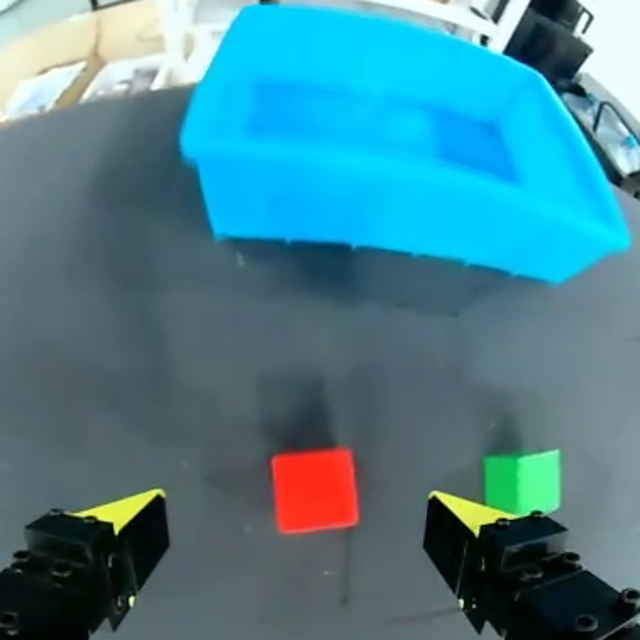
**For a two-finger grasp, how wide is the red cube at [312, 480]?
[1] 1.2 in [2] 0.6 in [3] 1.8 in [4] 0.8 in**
[1]

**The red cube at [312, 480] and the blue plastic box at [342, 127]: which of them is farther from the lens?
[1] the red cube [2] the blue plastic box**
[2]

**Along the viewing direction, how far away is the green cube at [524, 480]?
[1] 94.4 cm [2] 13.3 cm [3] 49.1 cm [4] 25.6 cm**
[2]

